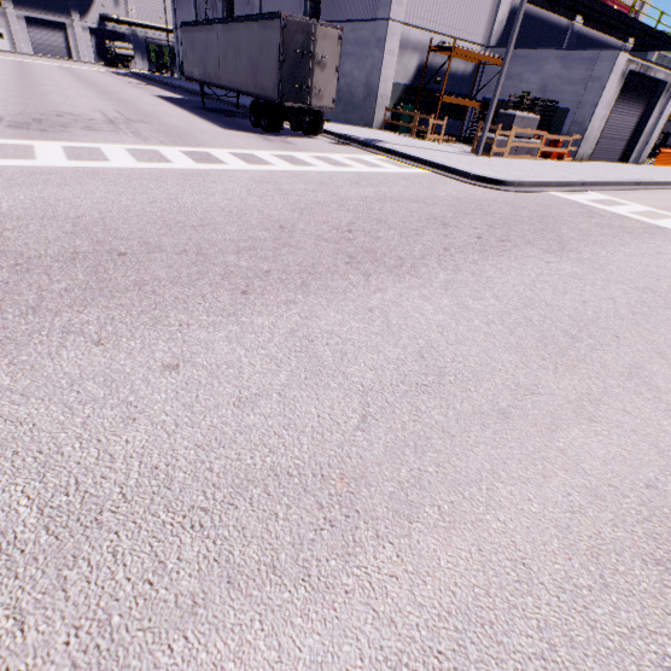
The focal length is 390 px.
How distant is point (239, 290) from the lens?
4.55m

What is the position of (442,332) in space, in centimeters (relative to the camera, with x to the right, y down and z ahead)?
(119, -2, 428)

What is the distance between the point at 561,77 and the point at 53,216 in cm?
2591

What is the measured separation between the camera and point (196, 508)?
86.0 inches

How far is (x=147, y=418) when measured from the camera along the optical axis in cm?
272

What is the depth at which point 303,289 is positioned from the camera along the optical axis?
4.78m

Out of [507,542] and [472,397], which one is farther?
[472,397]

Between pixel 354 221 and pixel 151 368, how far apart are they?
5.33 m

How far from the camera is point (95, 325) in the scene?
3.61 meters

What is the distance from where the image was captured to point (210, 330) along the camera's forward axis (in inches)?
148

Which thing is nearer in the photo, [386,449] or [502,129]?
[386,449]

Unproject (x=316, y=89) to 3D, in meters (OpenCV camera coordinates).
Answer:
(-0.77, -10.11, 16.53)

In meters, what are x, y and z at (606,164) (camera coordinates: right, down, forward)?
(15.89, -9.93, 23.01)

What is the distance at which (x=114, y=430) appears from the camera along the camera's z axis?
2599mm

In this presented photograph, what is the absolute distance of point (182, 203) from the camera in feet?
23.5

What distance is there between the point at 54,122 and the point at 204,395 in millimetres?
14528

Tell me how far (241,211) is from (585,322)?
578 centimetres

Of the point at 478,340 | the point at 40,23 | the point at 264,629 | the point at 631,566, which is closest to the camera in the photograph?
the point at 264,629

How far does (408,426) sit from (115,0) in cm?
8657

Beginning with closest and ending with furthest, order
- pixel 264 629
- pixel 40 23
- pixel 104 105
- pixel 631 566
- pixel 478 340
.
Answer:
1. pixel 264 629
2. pixel 631 566
3. pixel 478 340
4. pixel 104 105
5. pixel 40 23

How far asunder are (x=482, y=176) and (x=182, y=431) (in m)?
13.1

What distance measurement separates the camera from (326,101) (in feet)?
55.7
